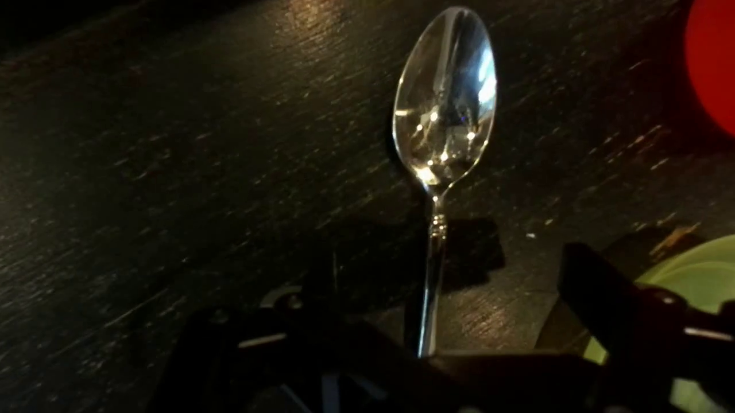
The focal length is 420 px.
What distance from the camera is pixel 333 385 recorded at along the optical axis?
9.7 centimetres

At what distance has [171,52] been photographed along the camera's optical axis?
0.531 feet

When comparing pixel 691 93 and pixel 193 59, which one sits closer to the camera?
pixel 193 59

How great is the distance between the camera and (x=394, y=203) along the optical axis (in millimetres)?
177

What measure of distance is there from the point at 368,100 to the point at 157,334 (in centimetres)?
12.3

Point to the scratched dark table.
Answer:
(173, 155)

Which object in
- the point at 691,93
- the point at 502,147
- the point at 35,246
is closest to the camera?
the point at 35,246

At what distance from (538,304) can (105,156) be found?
0.19 meters

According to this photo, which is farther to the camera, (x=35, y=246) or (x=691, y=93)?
(x=691, y=93)

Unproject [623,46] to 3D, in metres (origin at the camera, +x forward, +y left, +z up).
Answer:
(0.201, -0.121, 0.077)

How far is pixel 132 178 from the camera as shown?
15.8cm

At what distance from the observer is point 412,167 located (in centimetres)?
17.2

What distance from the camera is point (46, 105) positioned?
0.503 feet

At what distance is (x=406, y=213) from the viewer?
178mm

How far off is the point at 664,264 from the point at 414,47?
0.14 meters

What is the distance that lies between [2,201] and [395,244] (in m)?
0.14

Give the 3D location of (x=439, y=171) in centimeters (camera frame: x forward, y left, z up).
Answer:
(17.2, -2.8, 1.5)

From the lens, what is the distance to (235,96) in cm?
16.6
